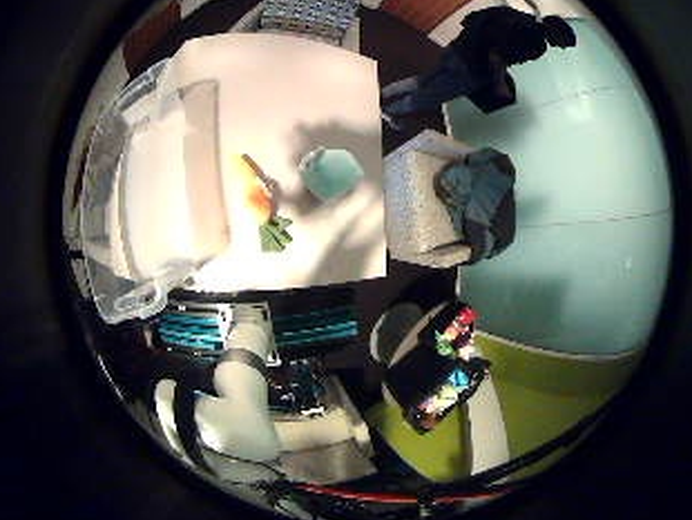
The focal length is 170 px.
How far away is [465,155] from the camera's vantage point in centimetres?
87.2

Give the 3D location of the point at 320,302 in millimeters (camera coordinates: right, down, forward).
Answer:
(-70, 116, 458)

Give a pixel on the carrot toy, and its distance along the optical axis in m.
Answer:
[264, 206], 0.294 m

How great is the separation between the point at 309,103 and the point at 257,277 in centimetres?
45.9

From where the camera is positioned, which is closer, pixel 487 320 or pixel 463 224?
pixel 463 224

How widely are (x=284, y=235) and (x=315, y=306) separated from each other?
0.691 ft

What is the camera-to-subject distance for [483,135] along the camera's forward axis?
1.18 m

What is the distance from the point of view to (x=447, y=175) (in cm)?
82.8

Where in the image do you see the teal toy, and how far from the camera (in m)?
[331,172], 0.290 m

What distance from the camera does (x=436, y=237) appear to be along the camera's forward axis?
3.168ft

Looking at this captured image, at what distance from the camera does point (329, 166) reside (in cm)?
28.5

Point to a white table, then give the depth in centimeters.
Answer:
[313, 94], 31.6 centimeters

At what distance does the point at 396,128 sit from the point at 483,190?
1063mm

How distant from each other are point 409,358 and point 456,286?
143.6 cm

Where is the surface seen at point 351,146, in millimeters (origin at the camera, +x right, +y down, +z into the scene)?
(8, -303, 383)

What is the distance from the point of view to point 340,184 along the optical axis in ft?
1.01

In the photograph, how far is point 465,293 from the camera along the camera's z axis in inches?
76.60

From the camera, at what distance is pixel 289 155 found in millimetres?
335

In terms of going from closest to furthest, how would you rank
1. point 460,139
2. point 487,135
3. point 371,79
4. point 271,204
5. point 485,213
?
point 271,204
point 371,79
point 485,213
point 487,135
point 460,139

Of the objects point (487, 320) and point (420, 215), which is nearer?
point (420, 215)
